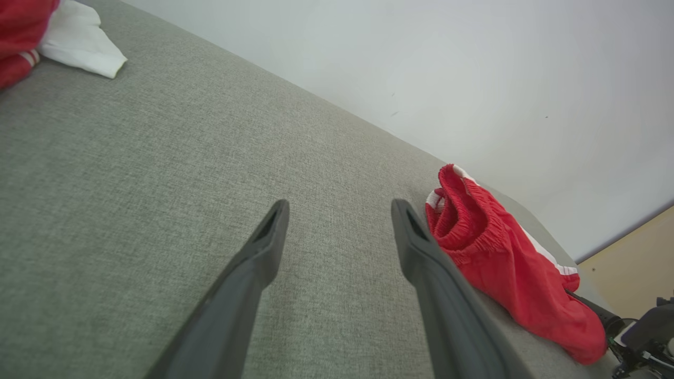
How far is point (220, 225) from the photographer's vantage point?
0.487 ft

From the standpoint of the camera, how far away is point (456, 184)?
25.3 cm

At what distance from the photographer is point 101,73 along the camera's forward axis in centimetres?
17.5

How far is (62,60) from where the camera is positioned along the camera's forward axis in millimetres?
162

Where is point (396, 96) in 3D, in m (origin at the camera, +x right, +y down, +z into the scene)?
(0.143, -0.199, 0.593)

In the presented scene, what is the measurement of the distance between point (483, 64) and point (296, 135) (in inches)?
21.00

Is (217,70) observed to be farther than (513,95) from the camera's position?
No

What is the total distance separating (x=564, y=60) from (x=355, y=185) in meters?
0.683

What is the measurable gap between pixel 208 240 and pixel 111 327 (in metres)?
0.053

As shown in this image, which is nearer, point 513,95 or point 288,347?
point 288,347

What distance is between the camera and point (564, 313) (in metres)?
0.225

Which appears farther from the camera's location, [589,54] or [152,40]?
[589,54]

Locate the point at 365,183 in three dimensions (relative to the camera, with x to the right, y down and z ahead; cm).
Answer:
(3.1, 0.2, 25.6)

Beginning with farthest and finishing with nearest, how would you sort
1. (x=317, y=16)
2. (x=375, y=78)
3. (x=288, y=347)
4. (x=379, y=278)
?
1. (x=375, y=78)
2. (x=317, y=16)
3. (x=379, y=278)
4. (x=288, y=347)

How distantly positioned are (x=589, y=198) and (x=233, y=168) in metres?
1.259

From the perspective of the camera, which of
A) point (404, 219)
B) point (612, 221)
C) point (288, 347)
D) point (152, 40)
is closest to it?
point (404, 219)

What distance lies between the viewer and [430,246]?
3.05 inches

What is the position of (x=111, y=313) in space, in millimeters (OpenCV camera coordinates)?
(-92, 54, 102)

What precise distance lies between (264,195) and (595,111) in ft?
3.082

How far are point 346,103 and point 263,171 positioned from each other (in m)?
0.439

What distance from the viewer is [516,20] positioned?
1.687 feet

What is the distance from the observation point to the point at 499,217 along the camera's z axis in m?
0.222

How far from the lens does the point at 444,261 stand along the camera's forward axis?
2.86 inches
